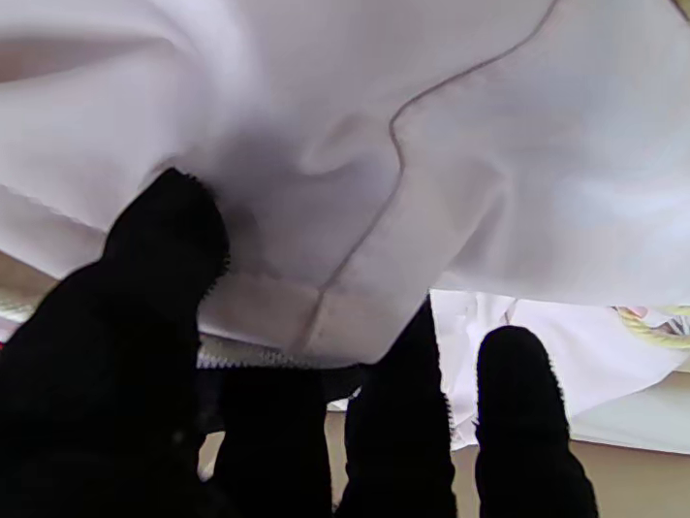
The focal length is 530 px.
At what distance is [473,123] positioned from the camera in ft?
0.414

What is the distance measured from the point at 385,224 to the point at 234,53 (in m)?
0.048

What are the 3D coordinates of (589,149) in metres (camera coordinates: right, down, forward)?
(0.060, -0.027, 0.140)

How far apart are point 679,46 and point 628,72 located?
1.9 centimetres

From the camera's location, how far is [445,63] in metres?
0.117

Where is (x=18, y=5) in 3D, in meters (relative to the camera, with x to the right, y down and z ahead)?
(-0.076, -0.059, 0.113)

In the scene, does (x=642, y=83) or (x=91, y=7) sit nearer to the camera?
(x=91, y=7)

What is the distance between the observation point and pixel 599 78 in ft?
0.424

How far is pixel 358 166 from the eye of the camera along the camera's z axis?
117 mm

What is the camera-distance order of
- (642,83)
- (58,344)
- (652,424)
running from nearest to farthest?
(58,344), (642,83), (652,424)

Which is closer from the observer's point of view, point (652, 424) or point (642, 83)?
point (642, 83)

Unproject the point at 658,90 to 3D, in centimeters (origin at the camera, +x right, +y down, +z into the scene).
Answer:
(7.6, -4.1, 13.8)

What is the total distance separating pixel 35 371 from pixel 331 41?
0.274 ft

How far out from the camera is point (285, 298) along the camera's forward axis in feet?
0.377

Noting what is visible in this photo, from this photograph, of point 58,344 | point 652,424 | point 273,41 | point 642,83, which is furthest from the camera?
point 652,424

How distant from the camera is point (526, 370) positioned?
128 millimetres

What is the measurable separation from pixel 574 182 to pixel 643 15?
0.041m

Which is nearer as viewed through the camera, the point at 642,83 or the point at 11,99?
the point at 11,99

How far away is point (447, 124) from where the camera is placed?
0.405 feet

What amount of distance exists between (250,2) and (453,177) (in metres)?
0.060

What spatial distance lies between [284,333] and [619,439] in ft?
1.621

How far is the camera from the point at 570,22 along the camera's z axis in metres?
0.120

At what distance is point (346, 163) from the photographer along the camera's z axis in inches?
4.58
